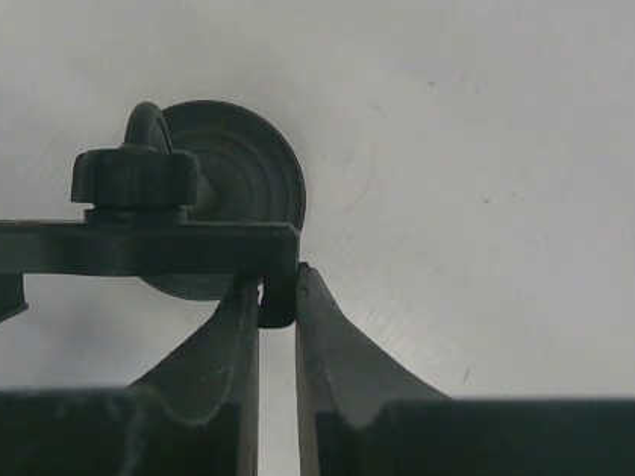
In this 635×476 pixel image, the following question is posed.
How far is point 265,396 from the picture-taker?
336 mm

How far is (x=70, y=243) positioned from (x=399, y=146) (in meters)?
0.253

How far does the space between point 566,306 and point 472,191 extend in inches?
3.43

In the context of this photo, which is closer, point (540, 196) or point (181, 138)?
point (181, 138)

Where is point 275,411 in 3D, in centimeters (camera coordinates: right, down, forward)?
(-2.4, 9.7, 33.6)

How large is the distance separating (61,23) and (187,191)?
0.847ft

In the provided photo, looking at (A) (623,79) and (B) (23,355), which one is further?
(A) (623,79)

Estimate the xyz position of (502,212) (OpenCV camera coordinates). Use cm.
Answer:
(11.0, -1.5, 35.8)

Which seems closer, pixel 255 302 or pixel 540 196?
pixel 255 302

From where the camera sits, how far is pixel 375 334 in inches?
13.60

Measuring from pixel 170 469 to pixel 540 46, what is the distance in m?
0.383

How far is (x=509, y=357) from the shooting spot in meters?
0.352

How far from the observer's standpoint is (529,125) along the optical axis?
364mm

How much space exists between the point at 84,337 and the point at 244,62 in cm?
18.4

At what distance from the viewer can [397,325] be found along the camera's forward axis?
347 mm

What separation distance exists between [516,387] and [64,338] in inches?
10.22

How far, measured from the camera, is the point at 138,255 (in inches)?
5.21

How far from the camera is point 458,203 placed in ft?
1.167

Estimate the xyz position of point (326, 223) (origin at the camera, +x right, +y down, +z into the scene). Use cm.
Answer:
(0.5, -0.9, 34.7)

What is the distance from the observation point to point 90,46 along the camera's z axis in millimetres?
339

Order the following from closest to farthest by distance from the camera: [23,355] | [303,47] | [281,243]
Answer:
[281,243], [23,355], [303,47]

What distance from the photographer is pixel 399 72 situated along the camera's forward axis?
35.8cm

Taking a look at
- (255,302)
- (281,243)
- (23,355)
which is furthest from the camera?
(23,355)
